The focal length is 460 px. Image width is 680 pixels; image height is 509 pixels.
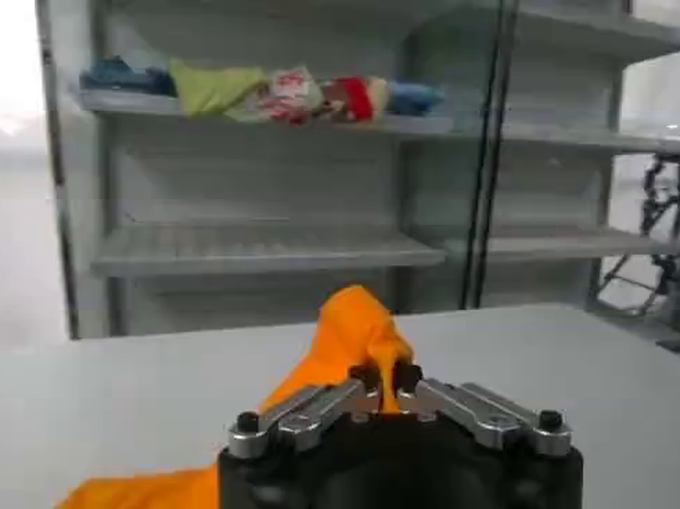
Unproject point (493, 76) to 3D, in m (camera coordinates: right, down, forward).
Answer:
(0.374, -0.432, 1.097)

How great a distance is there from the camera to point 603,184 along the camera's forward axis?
5.805ft

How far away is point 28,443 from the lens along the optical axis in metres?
0.360

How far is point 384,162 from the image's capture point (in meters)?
1.550

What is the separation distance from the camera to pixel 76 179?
994 mm

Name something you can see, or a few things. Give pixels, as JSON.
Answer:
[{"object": "orange cloth", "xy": [353, 329]}]

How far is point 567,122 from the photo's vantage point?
64.19 inches

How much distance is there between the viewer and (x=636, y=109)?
1.666m

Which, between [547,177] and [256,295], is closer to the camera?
[256,295]

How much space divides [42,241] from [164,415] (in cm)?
138.5

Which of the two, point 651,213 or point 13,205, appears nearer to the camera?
point 13,205

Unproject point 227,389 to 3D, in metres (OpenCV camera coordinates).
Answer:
(-0.109, 0.132, 0.447)

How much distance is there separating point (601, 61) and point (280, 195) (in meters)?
1.228

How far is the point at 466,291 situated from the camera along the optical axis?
123.6 cm

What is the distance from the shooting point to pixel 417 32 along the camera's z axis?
55.33 inches

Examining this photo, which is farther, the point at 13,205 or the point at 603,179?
the point at 603,179

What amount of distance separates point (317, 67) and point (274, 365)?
1.181 metres

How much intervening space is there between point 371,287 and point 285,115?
2.481 ft
